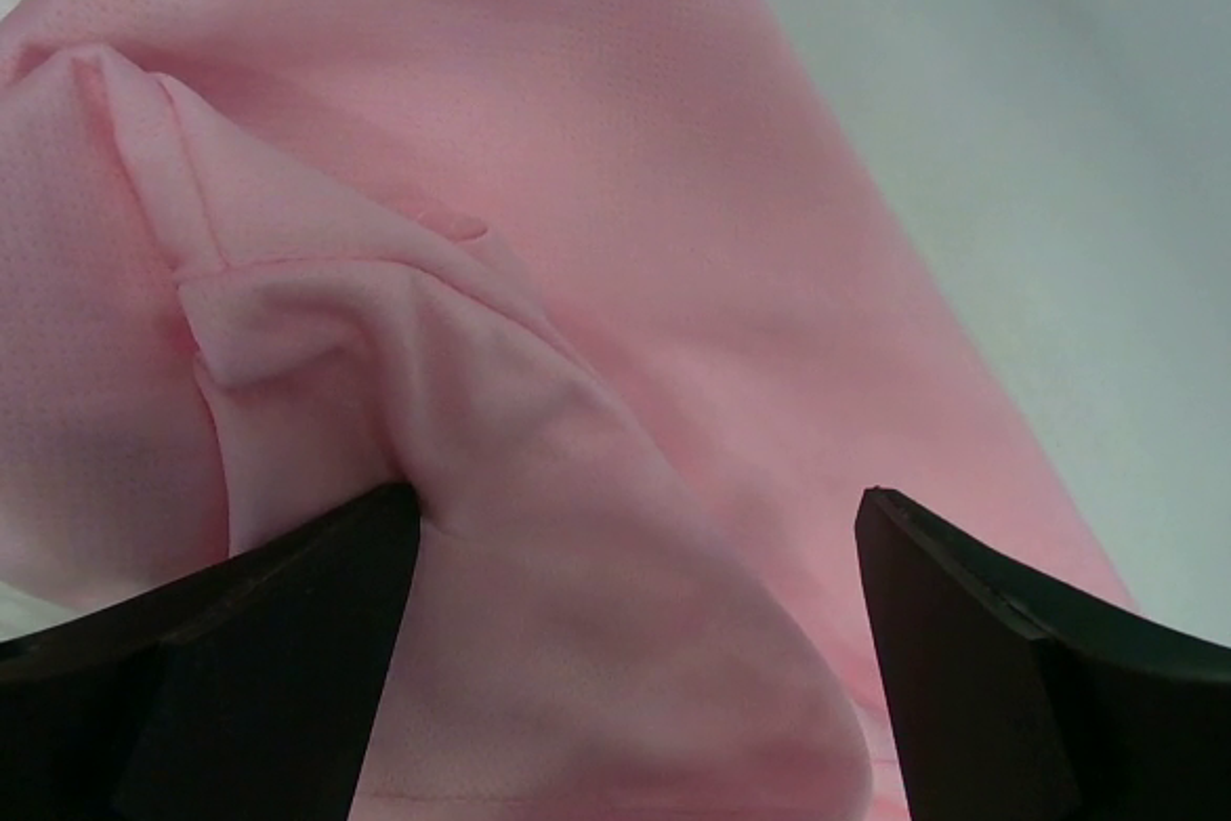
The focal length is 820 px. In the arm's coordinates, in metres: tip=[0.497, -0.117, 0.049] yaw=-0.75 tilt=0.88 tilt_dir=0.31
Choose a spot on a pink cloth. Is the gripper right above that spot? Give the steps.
Pink cloth: at (469, 196)
Going straight down, the gripper lands at: (609, 491)
Error right in the picture ≈ -0.023 m
Error up in the picture ≈ 0.055 m
Picture right, in the arm's axes = (cos(yaw), sin(yaw)) = (cos(-0.75), sin(-0.75)) = (0.732, -0.682)
Picture up, in the arm's axes = (-sin(yaw), cos(yaw)) = (0.682, 0.732)
Move = error right × picture right + error up × picture up = -0.023 × (0.732, -0.682) + 0.055 × (0.682, 0.732) = (0.021, 0.056) m
New position = tip + move = (0.497, -0.117) + (0.021, 0.056) = (0.518, -0.061) m
Length of the move = √(0.021² + 0.056²) = 0.060 m
Lined up (within 0.02 m)? 0.060 ≥ 0.02, so no
